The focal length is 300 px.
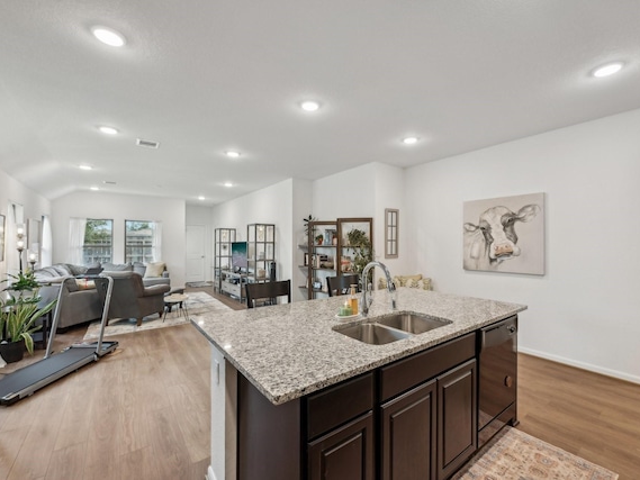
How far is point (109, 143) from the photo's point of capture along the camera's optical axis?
387 cm

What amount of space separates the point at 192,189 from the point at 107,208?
274 centimetres

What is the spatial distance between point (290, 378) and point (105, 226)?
8975mm

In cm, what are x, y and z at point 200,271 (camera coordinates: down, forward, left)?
(107, 1036, 403)

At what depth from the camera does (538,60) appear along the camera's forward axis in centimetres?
200

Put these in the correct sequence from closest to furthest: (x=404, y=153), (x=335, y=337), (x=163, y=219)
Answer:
1. (x=335, y=337)
2. (x=404, y=153)
3. (x=163, y=219)

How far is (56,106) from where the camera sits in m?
2.83

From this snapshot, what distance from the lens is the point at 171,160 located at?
4.62m

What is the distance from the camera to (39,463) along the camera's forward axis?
78.4 inches

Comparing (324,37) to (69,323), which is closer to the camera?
(324,37)

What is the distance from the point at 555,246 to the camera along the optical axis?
3.25 metres

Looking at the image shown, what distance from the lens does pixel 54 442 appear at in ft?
7.20

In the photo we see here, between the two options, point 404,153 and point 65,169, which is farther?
point 65,169

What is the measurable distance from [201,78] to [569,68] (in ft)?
8.84

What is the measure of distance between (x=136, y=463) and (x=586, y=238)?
4354 mm

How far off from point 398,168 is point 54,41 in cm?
414

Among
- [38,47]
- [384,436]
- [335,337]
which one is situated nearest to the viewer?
[384,436]

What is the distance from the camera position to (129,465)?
1951 millimetres

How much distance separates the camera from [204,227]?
10.5 metres

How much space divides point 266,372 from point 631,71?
3196 mm

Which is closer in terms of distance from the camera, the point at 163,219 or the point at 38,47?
the point at 38,47

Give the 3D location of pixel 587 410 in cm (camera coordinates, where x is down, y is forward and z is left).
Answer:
(140, 237, -219)

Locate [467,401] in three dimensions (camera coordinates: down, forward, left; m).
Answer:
(0.96, 1.74, -0.87)
